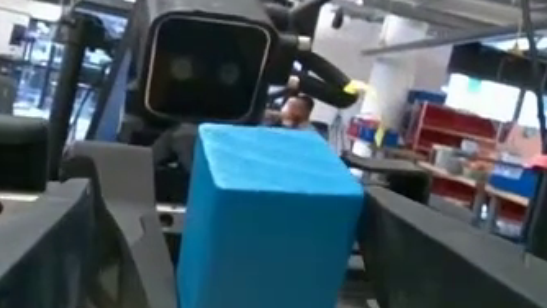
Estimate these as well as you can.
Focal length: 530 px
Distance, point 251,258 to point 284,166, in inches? About 0.8 inches.
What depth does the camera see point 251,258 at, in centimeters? About 10.5 centimeters.
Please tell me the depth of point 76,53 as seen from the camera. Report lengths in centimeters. About 107.2 centimeters.
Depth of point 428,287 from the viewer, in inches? About 3.6 inches.
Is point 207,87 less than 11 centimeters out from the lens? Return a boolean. False
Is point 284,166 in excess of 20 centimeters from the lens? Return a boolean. False
